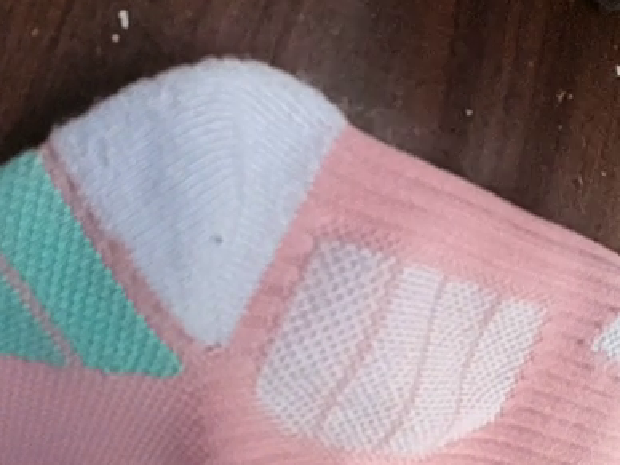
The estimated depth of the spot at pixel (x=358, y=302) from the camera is 9 cm.
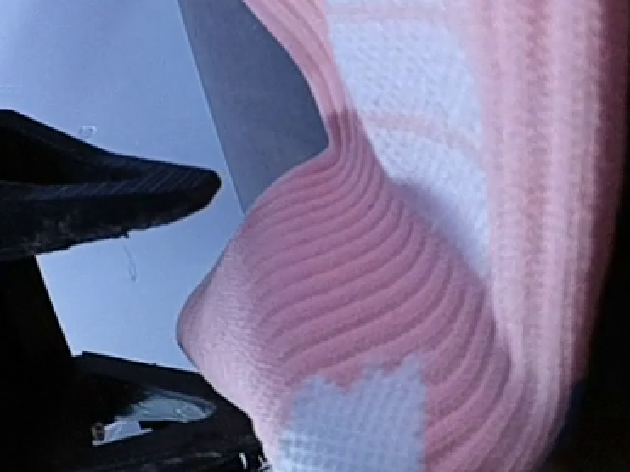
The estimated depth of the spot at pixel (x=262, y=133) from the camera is 28 cm.
